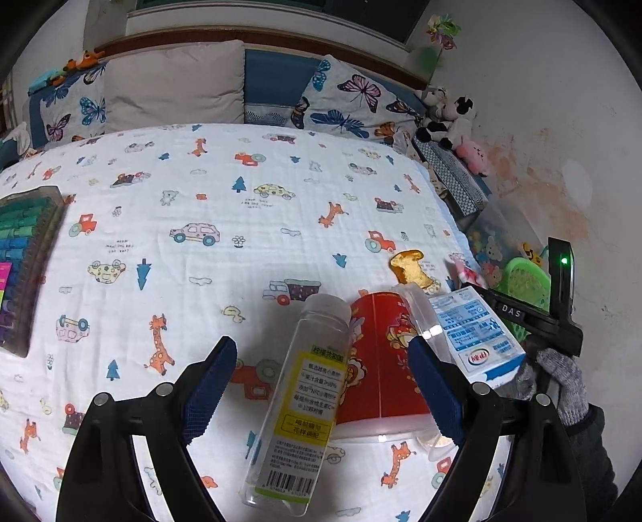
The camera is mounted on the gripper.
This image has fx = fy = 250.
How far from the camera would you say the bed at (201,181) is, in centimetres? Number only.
26.8
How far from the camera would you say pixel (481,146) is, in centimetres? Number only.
96.5
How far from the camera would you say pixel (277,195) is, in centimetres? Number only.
29.2
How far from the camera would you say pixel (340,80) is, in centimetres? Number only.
80.7
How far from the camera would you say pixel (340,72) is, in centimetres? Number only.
79.2
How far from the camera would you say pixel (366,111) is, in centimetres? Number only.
90.9
